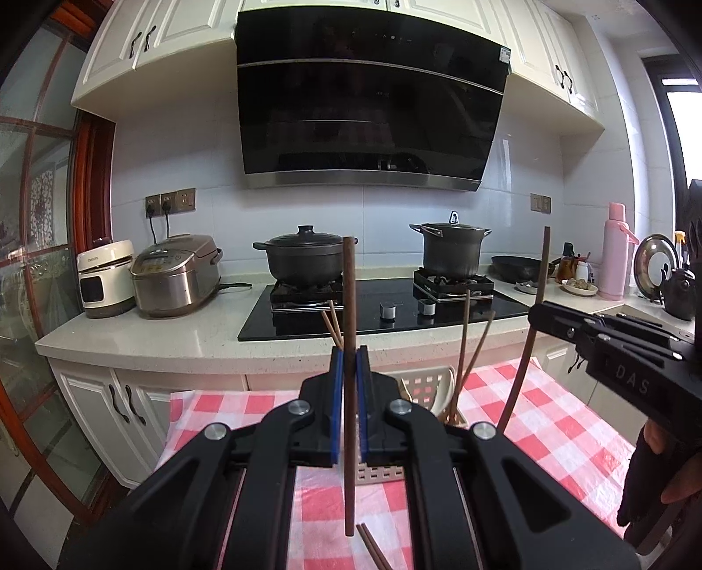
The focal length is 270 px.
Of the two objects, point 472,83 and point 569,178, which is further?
point 569,178

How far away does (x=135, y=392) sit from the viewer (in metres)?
0.49

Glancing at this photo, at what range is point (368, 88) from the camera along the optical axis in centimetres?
67.4

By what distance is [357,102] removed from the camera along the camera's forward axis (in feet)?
2.33

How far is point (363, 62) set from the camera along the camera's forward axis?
23.88 inches

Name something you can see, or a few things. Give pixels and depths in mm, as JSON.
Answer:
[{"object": "dark chopstick", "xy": [349, 316], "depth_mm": 123}, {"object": "checked tablecloth", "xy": [556, 421], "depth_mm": 356}, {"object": "white slotted basket", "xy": [423, 388], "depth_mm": 352}]

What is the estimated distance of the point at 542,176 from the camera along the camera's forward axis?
110.3 cm

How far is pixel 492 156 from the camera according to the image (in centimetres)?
104.6

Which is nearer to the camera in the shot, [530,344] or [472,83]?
[530,344]

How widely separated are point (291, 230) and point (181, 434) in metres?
0.82

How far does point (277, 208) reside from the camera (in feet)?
3.25

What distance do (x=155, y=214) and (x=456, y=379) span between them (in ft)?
3.93

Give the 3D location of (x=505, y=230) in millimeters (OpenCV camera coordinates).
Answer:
(760, -285, 1152)

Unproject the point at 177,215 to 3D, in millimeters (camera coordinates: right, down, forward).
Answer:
(-707, -301, 924)

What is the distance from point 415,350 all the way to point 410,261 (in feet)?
2.14

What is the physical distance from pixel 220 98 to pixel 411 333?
1.13 meters

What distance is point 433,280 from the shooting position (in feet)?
2.64

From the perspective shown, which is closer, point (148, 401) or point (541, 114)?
point (148, 401)
